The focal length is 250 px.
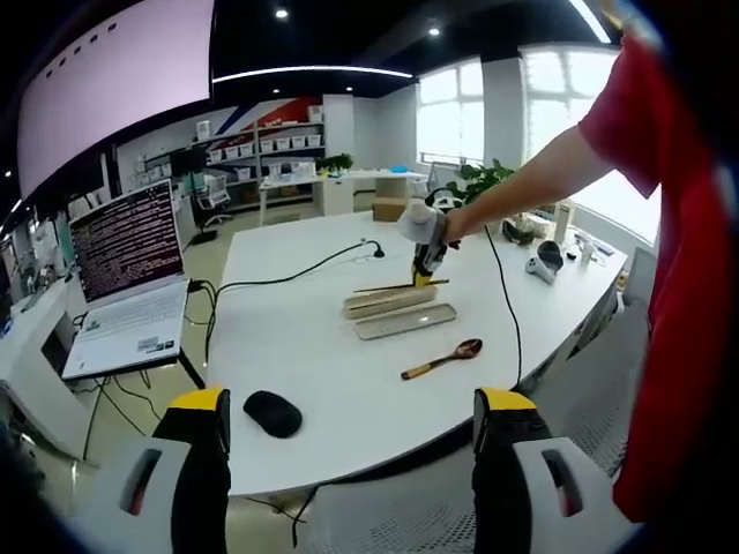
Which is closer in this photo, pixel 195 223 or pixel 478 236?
pixel 478 236

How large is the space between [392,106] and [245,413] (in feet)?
18.47

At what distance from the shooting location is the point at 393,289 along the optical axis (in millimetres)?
619

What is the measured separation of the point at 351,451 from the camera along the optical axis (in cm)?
29.2

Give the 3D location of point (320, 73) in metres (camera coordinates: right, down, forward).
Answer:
(-0.919, -4.092, 3.434)

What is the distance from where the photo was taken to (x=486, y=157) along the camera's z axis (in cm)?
256.7

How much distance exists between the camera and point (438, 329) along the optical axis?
1.650 feet

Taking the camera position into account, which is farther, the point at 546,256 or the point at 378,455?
the point at 546,256

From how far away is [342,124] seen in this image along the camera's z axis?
14.351ft

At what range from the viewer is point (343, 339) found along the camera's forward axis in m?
0.50

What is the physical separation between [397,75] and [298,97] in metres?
2.04

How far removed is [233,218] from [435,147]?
12.689 ft

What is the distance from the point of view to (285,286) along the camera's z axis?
0.68 metres

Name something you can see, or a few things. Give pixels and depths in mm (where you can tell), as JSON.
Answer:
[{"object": "spoon", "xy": [442, 359], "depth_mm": 429}, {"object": "open laptop", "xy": [127, 283]}]

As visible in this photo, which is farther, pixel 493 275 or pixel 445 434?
pixel 493 275

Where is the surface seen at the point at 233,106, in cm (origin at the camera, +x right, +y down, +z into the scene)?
(-267.1, -349.8, 340.4)

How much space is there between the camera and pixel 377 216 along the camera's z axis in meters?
1.15

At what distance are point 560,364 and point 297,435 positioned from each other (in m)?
0.54
